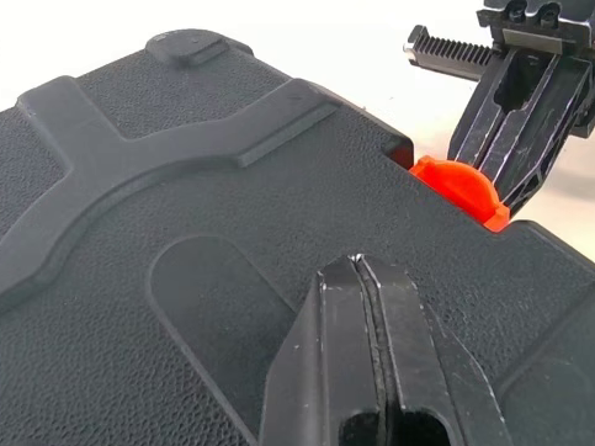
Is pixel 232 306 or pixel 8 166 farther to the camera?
pixel 8 166

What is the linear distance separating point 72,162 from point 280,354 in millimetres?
83

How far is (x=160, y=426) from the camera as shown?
8.4cm

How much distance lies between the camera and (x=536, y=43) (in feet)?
0.48

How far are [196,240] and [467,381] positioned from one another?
0.07 meters

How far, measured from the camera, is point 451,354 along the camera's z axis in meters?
0.07

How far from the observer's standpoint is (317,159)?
0.13 meters

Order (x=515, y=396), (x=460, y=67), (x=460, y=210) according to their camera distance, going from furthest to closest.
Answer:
(x=460, y=67) > (x=460, y=210) > (x=515, y=396)

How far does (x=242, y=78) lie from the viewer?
0.481ft

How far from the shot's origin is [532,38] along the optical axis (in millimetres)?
145

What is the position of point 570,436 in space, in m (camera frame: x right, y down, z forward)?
(0.047, 0.037, 0.080)

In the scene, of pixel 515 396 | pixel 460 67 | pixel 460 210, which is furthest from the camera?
pixel 460 67

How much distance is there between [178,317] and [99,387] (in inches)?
0.75

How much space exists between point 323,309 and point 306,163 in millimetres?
60

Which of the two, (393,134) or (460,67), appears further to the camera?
(460,67)

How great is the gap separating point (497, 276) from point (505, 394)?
26 millimetres

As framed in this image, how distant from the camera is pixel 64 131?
0.13m

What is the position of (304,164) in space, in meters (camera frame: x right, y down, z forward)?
(0.002, -0.015, 0.125)

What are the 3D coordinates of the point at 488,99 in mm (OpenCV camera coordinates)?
(61, -39, 154)

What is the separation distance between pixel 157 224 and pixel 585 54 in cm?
13.0

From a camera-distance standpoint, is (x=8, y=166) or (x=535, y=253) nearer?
(x=535, y=253)

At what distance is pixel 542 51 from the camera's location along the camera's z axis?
148mm

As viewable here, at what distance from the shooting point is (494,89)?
6.05 inches
